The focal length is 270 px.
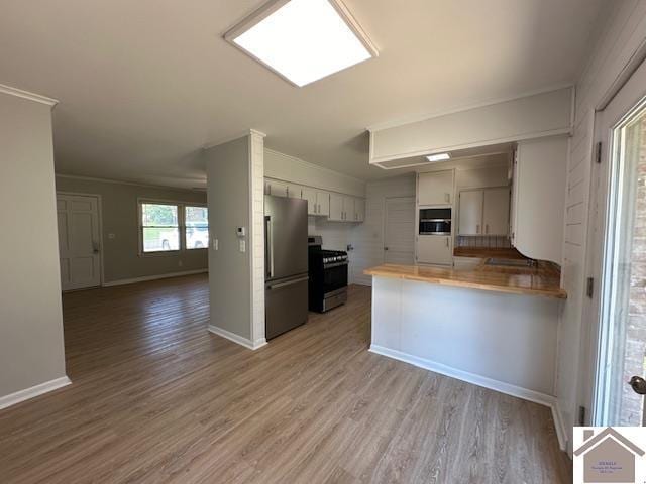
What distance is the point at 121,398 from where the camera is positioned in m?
2.19

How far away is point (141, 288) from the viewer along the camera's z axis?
6012 mm

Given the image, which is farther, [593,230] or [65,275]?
[65,275]

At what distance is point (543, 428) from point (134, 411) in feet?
9.72

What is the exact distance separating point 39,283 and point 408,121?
11.7ft

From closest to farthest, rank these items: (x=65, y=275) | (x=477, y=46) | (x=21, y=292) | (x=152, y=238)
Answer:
(x=477, y=46)
(x=21, y=292)
(x=65, y=275)
(x=152, y=238)

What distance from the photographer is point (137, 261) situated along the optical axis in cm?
671

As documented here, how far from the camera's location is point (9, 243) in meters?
2.06

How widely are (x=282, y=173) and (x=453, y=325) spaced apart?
292cm

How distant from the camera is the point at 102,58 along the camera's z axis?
1.68 m

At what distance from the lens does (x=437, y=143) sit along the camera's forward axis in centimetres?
247

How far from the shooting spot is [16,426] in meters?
1.88

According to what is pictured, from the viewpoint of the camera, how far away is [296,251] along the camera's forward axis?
359cm

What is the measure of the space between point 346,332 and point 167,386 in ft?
6.71

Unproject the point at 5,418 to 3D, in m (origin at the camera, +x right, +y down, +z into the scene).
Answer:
(-2.31, 1.29, 1.94)

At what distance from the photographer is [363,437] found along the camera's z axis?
1783 mm

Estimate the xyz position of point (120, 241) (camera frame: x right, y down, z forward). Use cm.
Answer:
(-487, -1, 642)

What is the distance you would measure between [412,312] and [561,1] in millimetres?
2353

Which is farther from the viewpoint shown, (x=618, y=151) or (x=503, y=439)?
(x=503, y=439)

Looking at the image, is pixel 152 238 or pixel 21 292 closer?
pixel 21 292

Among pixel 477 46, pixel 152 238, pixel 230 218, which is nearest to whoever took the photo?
pixel 477 46

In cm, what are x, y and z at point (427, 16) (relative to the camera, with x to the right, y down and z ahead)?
(52, -113, 134)

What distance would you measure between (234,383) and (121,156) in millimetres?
3791
